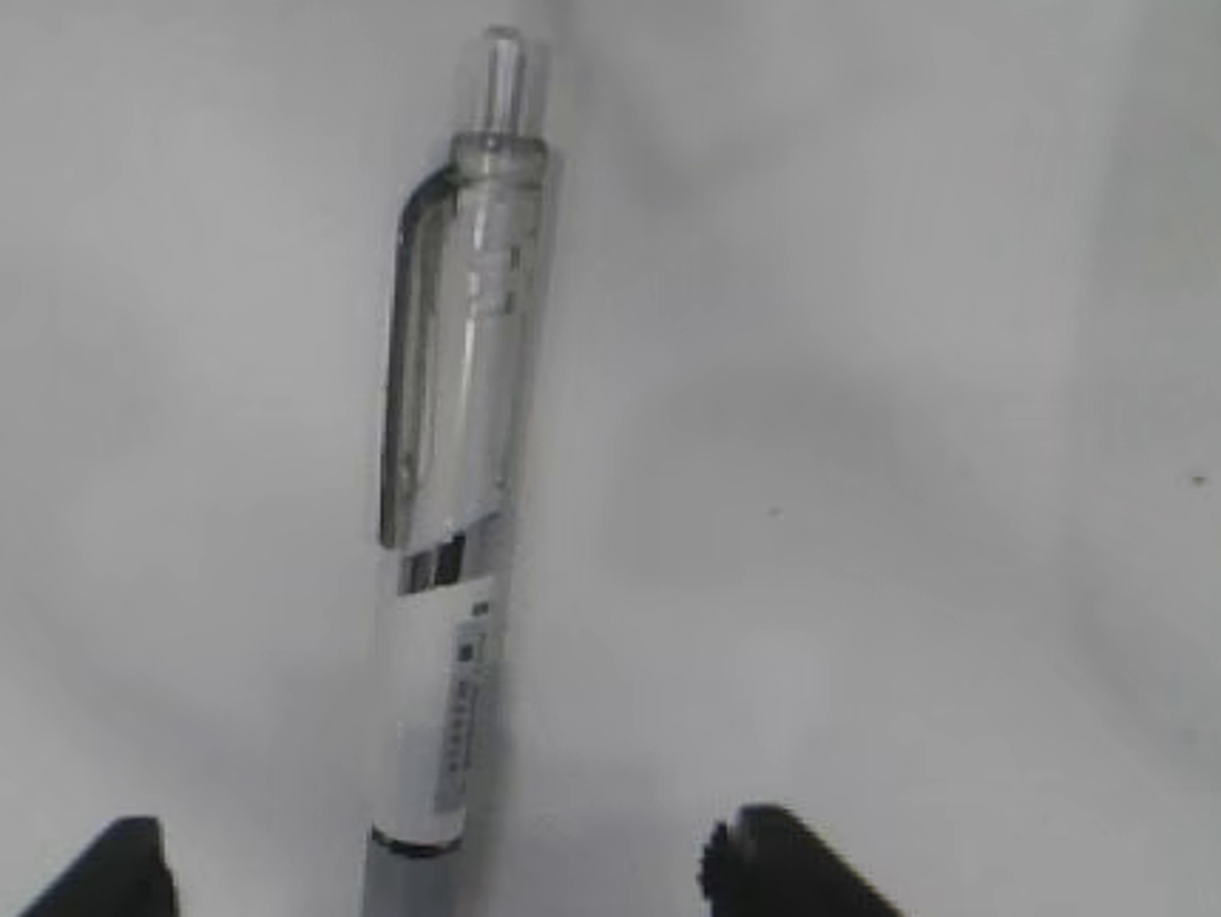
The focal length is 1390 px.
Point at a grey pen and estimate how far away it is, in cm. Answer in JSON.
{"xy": [464, 279], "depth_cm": 16.0}
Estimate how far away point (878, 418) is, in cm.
16.2
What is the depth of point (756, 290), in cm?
16.0
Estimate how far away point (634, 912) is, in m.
0.180
